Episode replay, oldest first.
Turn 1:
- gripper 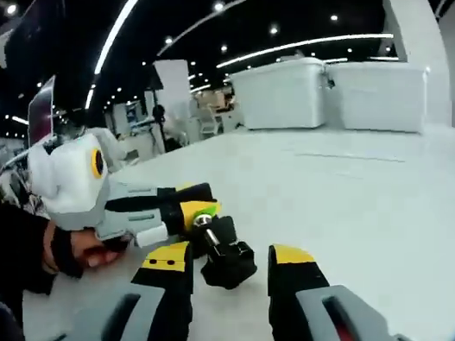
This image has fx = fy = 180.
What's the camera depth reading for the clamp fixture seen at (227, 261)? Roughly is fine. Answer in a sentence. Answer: The clamp fixture seen at (227, 261) sits about 10 centimetres away.
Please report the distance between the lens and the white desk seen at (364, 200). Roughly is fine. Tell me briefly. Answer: 18 centimetres, roughly.
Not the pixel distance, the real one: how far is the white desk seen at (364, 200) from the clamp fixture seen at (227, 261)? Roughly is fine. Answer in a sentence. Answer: It comes to 19 centimetres.
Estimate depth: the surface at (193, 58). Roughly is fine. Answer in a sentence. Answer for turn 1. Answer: I'd estimate 453 centimetres.
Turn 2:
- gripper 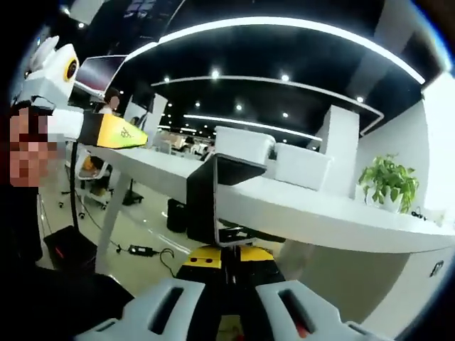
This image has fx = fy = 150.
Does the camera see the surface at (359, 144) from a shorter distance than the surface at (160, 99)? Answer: yes
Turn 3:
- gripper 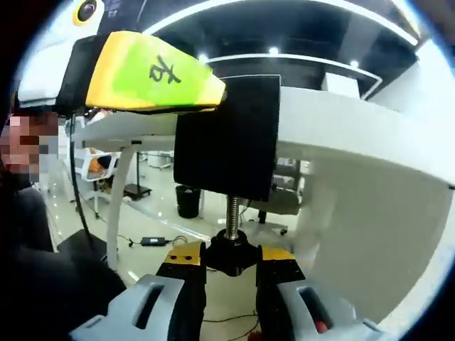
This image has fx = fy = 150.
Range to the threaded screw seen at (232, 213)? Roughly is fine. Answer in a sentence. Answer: It's about 9 centimetres away.
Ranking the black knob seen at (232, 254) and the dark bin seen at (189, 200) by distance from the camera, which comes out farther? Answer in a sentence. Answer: That would be the dark bin.
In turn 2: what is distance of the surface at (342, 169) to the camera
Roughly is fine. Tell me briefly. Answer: Close to 240 centimetres.
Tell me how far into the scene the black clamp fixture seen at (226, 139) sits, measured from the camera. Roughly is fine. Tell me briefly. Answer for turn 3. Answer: Close to 6 centimetres.
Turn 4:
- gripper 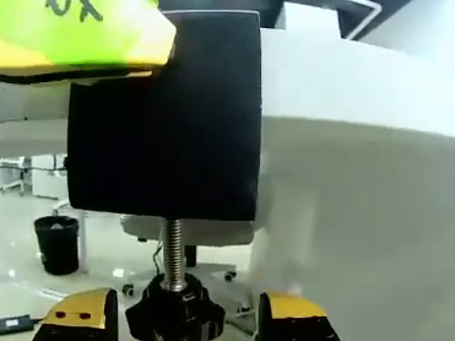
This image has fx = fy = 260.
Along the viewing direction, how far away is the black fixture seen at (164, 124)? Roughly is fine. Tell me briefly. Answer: 6 centimetres, roughly.
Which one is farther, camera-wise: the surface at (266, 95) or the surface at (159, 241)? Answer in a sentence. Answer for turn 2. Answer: The surface at (266, 95) is the more distant one.
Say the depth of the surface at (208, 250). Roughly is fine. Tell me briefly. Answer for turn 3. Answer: Roughly 9 centimetres.
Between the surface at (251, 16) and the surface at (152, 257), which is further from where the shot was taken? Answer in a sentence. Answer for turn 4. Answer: The surface at (152, 257) is the farther one.
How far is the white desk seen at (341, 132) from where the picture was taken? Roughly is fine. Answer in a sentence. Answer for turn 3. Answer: The white desk seen at (341, 132) sits about 5 centimetres away.
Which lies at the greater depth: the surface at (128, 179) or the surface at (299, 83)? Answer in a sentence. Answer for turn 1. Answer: The surface at (299, 83) sits farther back.
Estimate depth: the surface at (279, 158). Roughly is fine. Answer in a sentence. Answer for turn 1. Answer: The depth is 39 centimetres.
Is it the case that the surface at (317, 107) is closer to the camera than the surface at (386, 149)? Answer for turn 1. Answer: no
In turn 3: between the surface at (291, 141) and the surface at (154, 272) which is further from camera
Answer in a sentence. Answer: That's the surface at (154, 272).
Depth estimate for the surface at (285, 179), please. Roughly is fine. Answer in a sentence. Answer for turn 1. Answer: That's 29 centimetres.
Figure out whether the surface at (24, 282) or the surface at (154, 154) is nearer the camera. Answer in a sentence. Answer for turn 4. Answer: That would be the surface at (154, 154).
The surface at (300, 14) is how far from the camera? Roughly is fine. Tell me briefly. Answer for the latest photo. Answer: 278 centimetres or so.
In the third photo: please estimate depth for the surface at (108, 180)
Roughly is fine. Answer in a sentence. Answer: The surface at (108, 180) sits about 116 centimetres away.
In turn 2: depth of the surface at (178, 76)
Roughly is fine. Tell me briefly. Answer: Approximately 342 centimetres.
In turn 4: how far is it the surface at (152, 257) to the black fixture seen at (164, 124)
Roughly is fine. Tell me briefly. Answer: 162 centimetres
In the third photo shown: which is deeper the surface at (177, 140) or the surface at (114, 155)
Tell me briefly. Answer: Looks like the surface at (114, 155).
